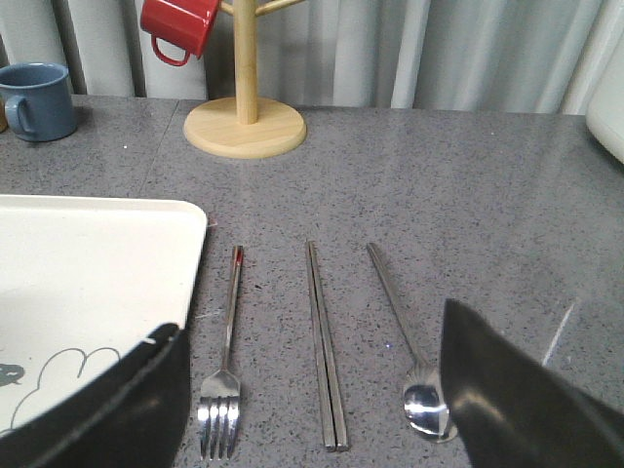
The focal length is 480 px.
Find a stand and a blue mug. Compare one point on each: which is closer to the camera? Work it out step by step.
Stand: at (244, 123), depth ≈ 58.5 cm
Blue mug: at (40, 98), depth ≈ 51.8 cm
Compare the depths: 51.8 < 58.5
Closer: blue mug
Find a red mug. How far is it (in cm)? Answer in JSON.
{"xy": [177, 24], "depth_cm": 50.3}
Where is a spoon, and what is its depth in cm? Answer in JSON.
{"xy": [407, 336], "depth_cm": 35.1}
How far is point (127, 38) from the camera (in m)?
0.638
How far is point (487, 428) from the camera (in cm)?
9.3
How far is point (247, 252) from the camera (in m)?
0.417
